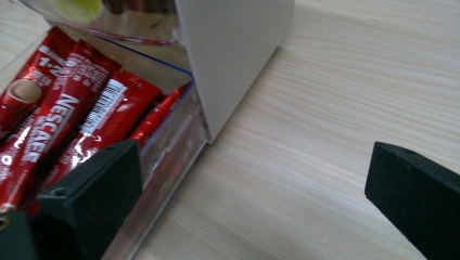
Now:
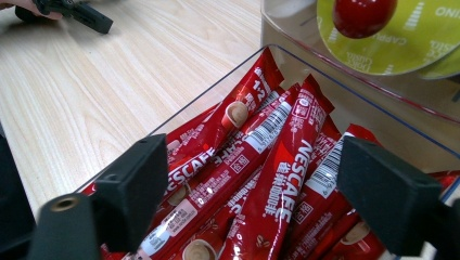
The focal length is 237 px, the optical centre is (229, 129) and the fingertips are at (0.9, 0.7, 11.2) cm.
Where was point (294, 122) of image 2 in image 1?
[57, 82]
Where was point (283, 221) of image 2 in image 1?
[29, 162]
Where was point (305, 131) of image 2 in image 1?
[68, 87]
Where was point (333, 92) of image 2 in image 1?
[113, 51]
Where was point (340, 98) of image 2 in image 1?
[119, 54]
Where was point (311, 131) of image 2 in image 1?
[77, 86]
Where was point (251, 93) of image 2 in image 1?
[38, 70]
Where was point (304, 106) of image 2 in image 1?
[70, 67]
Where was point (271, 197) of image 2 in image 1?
[27, 147]
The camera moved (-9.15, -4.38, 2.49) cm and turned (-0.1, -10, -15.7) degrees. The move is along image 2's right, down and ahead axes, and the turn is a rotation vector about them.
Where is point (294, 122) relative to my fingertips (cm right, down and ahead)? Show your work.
Match in image 1: (57, 82)
Lens distortion: small
With the camera's turn undone = (57, 82) rotated by (0.1, 10, 15.7) degrees = (130, 51)
Disparity in x = 130 − 294 = -164 px
Pixels from centre = 130 − 229 = -99 px
Depth = (focal length × move right − pixels from centre × move ahead) ÷ disparity = (237 × (-9.15) − (-99) × 2.49) ÷ (-164) = (-2168.55 − (-246.51)) ÷ (-164) = -1922.04 ÷ (-164) = 11.7 cm
Right of the camera = (x − centre x) × depth ÷ focal length = (294 − 229) × 11.7 ÷ 237 = 3.2 cm
Down from the camera = (y − centre y) × depth ÷ focal length = (122 − 129) × 11.7 ÷ 237 = -0.3 cm
From the fingertips = (right, down, depth) − fingertips = (3.2, -0.3, 11.7) − (0.9, 0.7, 11.2) = (2.3, -1.0, 0.5) cm
Would closing now pinch that exact spot? maybe
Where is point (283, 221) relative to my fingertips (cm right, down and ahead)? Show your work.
Match in image 1: (29, 162)
Lens distortion: small
With the camera's turn undone = (29, 162) rotated by (0.1, 10, 15.7) degrees = (90, 114)
Disparity in x = 90 − 283 = -193 px
Pixels from centre = 90 − 229 = -139 px
Depth = (focal length × move right − pixels from centre × move ahead) ÷ disparity = (237 × (-9.15) − (-139) × 2.49) ÷ (-193) = (-2168.55 − (-346.11)) ÷ (-193) = -1822.44 ÷ (-193) = 9.4 cm
Right of the camera = (x − centre x) × depth ÷ focal length = (283 − 229) × 9.4 ÷ 237 = 2.1 cm
Down from the camera = (y − centre y) × depth ÷ focal length = (221 − 129) × 9.4 ÷ 237 = 3.6 cm
From the fingertips = (right, down, depth) − fingertips = (2.1, 3.6, 9.4) − (0.9, 0.7, 11.2) = (1.2, 2.9, -1.8) cm
Would closing now pinch that exact spot? no
